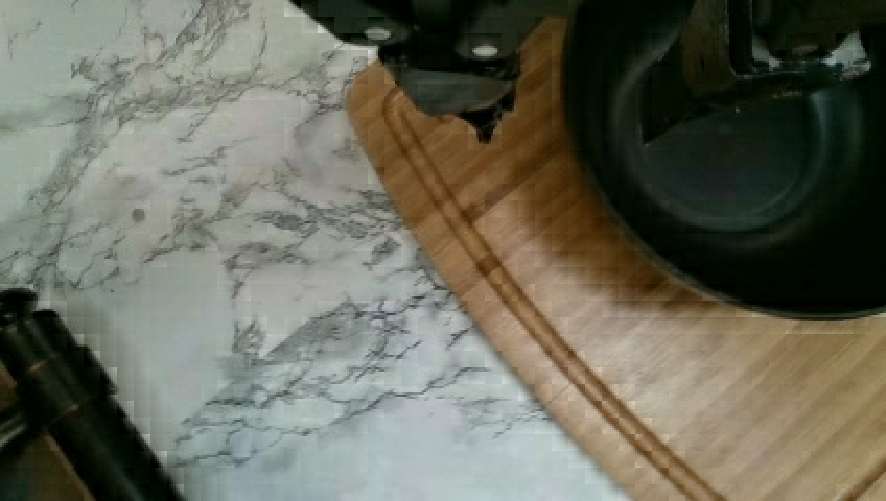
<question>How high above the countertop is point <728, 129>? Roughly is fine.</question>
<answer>18 mm</answer>
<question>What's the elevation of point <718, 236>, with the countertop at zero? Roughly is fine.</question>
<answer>21 mm</answer>
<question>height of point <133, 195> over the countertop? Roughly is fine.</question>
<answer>0 mm</answer>
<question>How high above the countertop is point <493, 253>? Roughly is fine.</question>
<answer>17 mm</answer>
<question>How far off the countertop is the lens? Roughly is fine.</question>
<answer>301 mm</answer>
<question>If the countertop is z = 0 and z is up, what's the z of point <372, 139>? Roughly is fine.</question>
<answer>20 mm</answer>
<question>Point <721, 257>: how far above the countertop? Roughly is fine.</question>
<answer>28 mm</answer>
